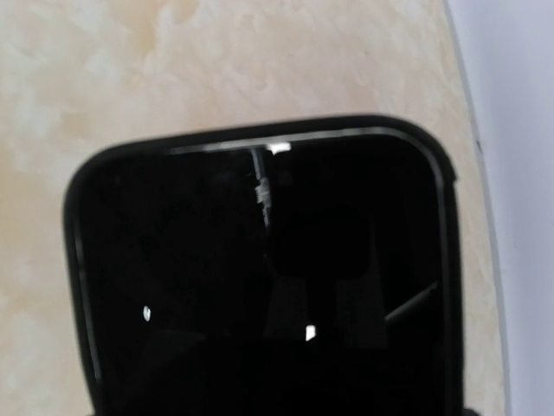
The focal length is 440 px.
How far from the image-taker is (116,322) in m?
0.082

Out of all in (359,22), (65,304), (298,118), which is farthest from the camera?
(359,22)

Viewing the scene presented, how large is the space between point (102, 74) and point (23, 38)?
3.1 cm

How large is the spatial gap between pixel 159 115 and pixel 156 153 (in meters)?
0.086

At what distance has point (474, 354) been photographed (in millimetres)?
263

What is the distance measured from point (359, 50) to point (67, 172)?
0.165 m

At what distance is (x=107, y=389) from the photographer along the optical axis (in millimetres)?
81

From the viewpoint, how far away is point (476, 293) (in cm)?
26.9

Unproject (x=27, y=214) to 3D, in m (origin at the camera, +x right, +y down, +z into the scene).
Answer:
(-0.080, 0.002, 0.133)

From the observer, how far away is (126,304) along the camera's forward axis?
0.083 m

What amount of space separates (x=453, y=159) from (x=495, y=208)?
6.7 centimetres

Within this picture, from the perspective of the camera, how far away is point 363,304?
0.076m

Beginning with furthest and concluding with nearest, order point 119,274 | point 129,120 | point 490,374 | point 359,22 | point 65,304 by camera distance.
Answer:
1. point 490,374
2. point 359,22
3. point 129,120
4. point 65,304
5. point 119,274

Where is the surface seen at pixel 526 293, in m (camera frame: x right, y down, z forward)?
(0.188, 0.063, 0.297)

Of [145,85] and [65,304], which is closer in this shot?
[65,304]

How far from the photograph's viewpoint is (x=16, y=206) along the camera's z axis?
0.429ft

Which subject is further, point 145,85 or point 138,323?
point 145,85

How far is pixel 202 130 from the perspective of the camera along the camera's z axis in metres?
0.173

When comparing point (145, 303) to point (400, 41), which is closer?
point (145, 303)

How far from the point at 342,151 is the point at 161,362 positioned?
5.3 centimetres

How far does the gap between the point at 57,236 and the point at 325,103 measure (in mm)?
136

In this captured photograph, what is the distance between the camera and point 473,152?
284mm

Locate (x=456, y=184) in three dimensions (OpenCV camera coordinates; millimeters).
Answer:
(117, -15, 268)
